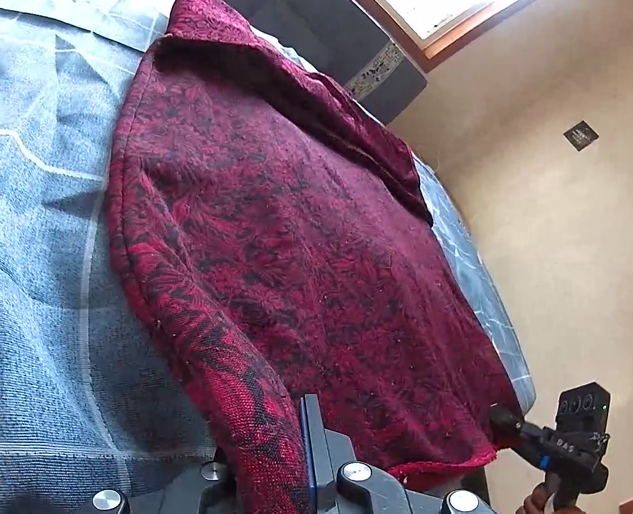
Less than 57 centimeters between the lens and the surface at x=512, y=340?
nope

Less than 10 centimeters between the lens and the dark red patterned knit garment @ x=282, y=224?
nope

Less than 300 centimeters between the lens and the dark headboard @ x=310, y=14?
yep

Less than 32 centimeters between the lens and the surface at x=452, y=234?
nope

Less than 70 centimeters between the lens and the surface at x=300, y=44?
nope

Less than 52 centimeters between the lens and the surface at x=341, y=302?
yep

